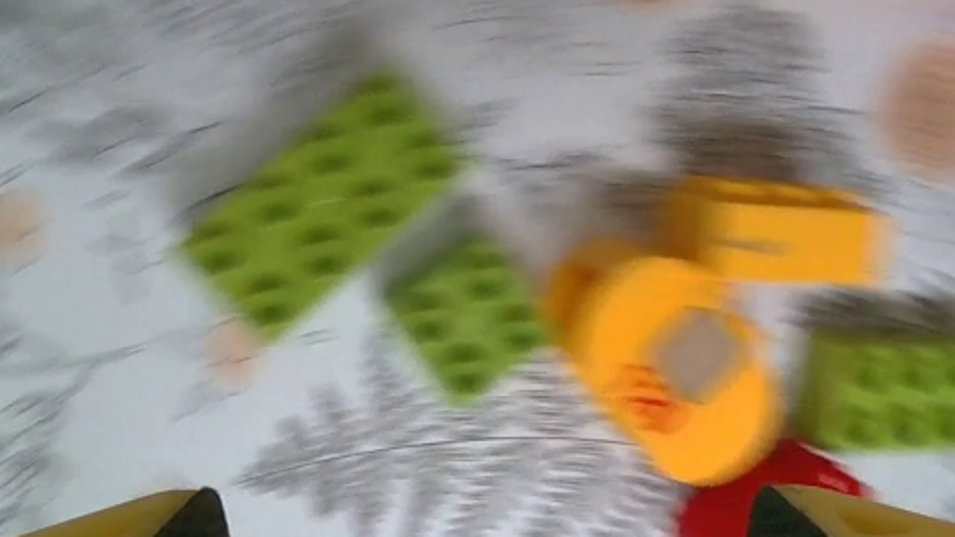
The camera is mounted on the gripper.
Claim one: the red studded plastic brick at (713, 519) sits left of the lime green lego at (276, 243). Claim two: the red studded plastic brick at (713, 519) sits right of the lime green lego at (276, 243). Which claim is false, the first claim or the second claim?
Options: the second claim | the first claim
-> the first claim
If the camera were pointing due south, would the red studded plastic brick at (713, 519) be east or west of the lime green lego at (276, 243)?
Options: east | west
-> west
